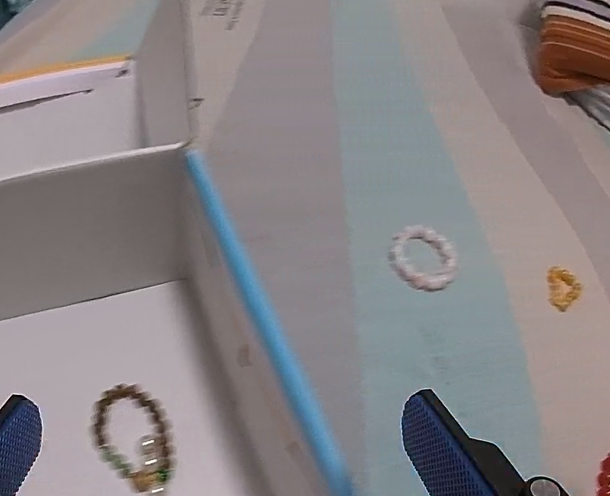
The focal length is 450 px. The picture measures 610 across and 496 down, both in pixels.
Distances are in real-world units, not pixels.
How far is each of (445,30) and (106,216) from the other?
959 mm

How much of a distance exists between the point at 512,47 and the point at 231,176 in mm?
912

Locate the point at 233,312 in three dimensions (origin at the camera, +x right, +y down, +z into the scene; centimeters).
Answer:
(-3.4, 3.1, 21.6)

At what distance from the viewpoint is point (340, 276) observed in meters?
0.361

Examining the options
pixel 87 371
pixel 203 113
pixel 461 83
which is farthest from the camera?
pixel 461 83

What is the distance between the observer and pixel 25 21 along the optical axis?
0.742 m

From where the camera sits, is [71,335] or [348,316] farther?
[348,316]

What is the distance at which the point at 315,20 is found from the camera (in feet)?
2.807

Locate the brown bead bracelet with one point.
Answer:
[132,440]

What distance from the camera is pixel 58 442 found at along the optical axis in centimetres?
22.4

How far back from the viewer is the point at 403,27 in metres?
0.902

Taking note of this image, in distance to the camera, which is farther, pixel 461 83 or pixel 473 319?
pixel 461 83

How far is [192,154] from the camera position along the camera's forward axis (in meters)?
0.246

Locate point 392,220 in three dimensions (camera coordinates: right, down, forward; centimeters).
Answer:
(8.5, -2.7, 42.9)

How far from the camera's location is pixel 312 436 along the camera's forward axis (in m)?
0.153

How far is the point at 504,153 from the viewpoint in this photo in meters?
0.594

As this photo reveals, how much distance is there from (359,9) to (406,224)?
732 millimetres

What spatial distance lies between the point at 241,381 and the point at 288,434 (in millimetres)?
73
